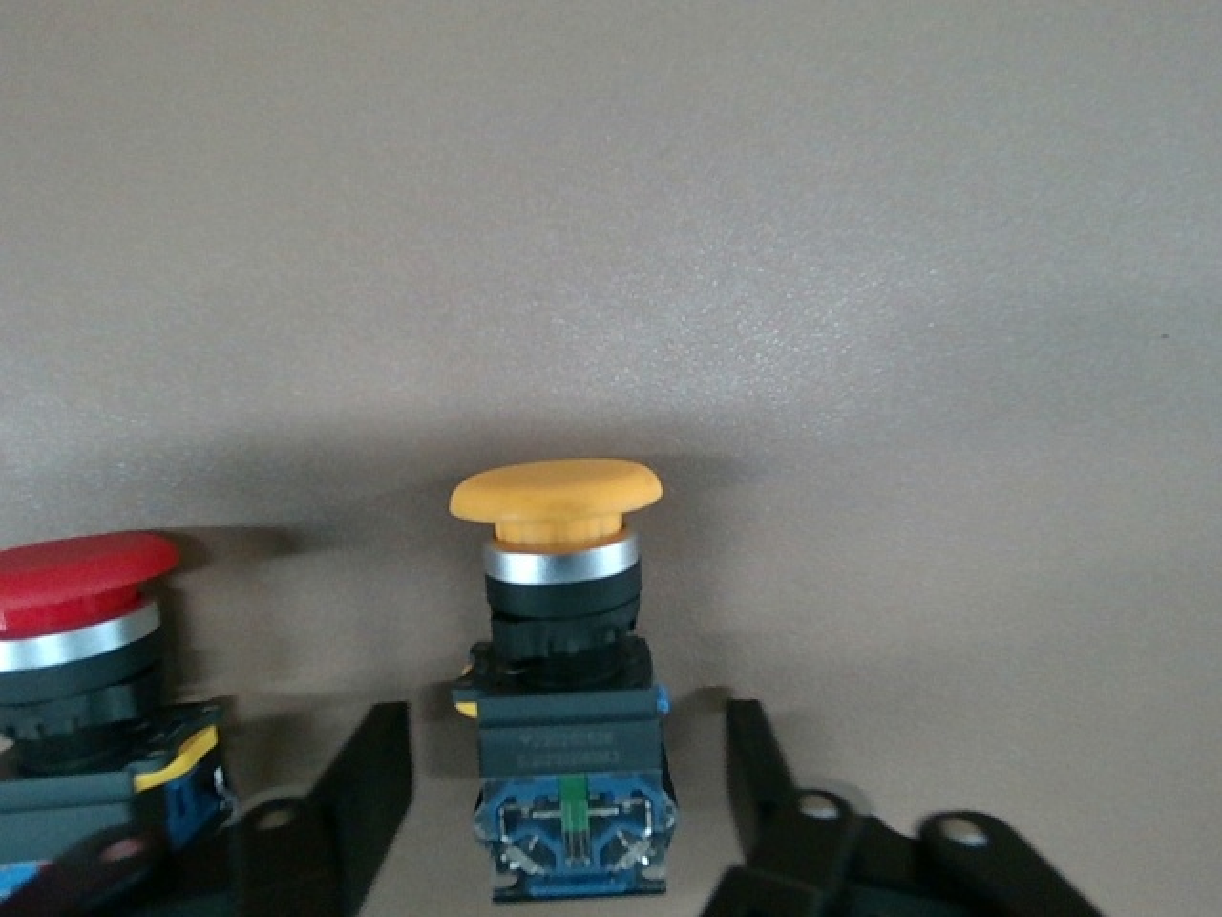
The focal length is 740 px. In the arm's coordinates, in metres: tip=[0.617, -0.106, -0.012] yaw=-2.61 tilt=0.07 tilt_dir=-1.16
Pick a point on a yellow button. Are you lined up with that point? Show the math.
Yellow button: pixel (554, 660)
Spot straight below the gripper: (566, 730)
Gap right in the picture ≈ -0.001 m
Gap up in the picture ≈ 0.025 m
Picture right, in the arm's axes = (cos(yaw), sin(yaw)) = (cos(-2.61), sin(-2.61)) = (-0.862, -0.507)
Picture up, in the arm's axes = (-sin(yaw), cos(yaw)) = (0.507, -0.862)
Move = gap right × picture right + gap up × picture up = -0.001 × (-0.862, -0.507) + 0.025 × (0.507, -0.862) = (0.014, -0.021) m
Goal = tip + move = (0.617, -0.106) + (0.014, -0.021) = (0.631, -0.127) m
Distance to move = √(0.014² + (-0.021)²) = 0.025 m
Lined up (within 0.02 m)? 0.025 ≥ 0.02, so no
